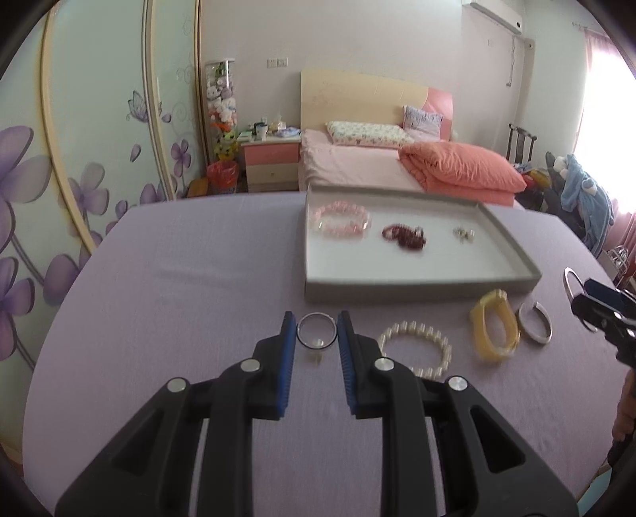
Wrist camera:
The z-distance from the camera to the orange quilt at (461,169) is 1.027 meters.
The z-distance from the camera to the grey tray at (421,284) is 0.222 meters.
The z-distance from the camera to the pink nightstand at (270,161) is 1.815 meters.
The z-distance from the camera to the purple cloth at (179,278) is 0.256 meters.
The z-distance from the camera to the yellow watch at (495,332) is 0.211 meters.
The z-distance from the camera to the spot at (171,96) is 1.131 meters.
